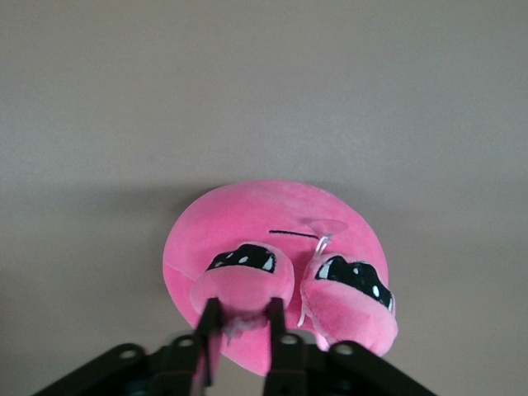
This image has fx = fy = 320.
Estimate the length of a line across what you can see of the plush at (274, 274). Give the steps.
True size ≈ 16.4 cm
Endpoints: (170, 292), (384, 256)
Apparent size = √((384 - 170)² + (292 - 256)²) = 217 px
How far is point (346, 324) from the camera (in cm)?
16.1
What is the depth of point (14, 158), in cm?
33.0
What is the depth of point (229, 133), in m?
0.331
